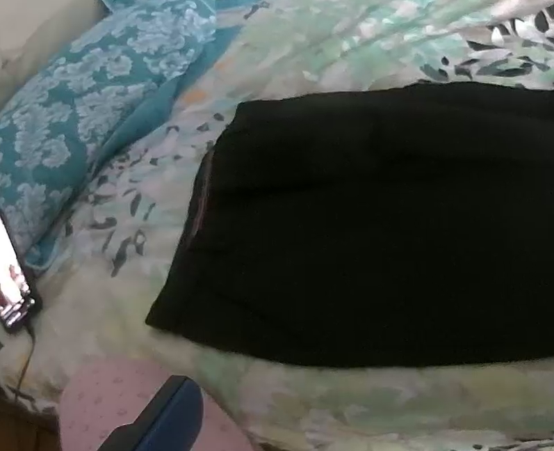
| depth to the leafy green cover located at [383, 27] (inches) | 24 |
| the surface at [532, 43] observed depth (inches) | 19 |
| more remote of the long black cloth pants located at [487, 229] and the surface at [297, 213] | surface at [297, 213] |
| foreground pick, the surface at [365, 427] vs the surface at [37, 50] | surface at [365, 427] |
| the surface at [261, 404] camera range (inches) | 13 |
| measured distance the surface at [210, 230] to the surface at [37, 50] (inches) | 27 |
